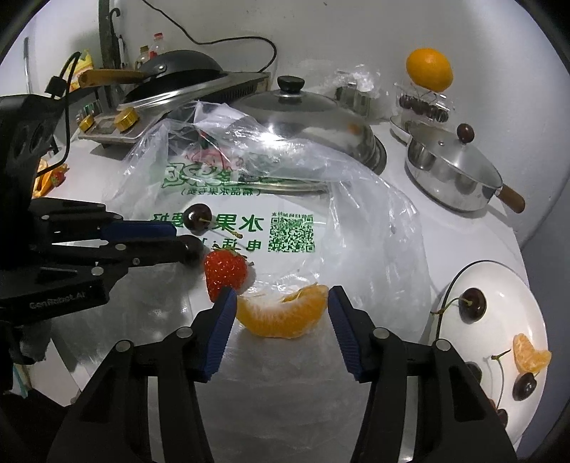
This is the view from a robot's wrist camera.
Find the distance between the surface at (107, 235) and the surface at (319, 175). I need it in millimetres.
About 173 mm, straight-line.

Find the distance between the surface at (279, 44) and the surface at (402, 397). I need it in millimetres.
About 687 mm, straight-line.

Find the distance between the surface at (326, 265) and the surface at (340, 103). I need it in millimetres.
About 287 mm, straight-line.

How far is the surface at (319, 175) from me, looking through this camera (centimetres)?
Its depth is about 17.6 cm.

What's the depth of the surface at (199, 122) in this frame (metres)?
Maybe 0.216 m.

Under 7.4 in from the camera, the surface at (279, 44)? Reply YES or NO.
NO

